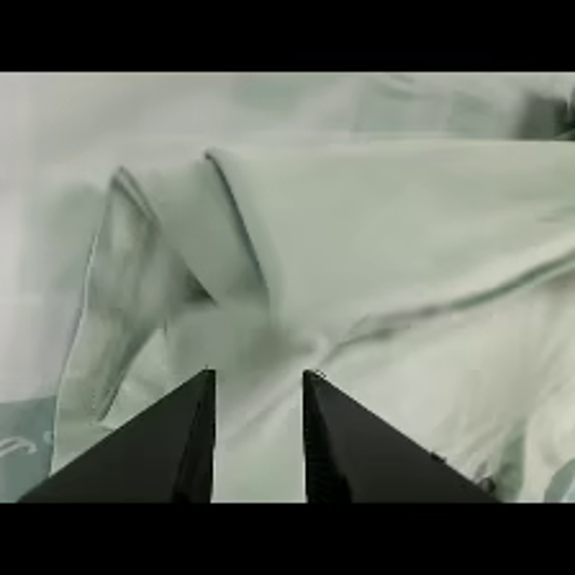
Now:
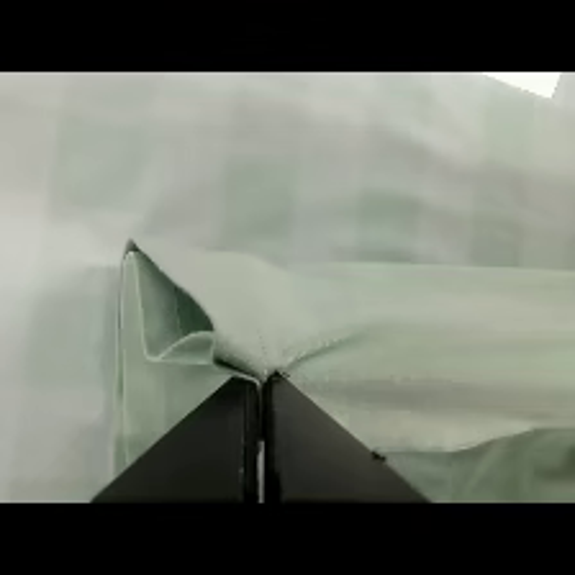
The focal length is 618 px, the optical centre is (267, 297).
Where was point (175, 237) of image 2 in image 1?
out of view
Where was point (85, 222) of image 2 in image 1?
out of view
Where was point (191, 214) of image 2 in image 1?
out of view
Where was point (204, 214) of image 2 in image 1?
out of view
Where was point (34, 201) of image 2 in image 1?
out of view
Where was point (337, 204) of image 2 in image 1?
out of view
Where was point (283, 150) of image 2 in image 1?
out of view
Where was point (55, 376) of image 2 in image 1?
out of view
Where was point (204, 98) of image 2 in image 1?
out of view
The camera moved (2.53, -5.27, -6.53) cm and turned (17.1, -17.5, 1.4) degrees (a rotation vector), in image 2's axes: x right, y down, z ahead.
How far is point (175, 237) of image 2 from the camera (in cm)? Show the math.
In image 1: out of view, so can't triangulate
Depth ≈ 29.4 cm
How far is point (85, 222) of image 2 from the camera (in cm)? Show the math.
In image 1: out of view, so can't triangulate
Depth ≈ 27.8 cm
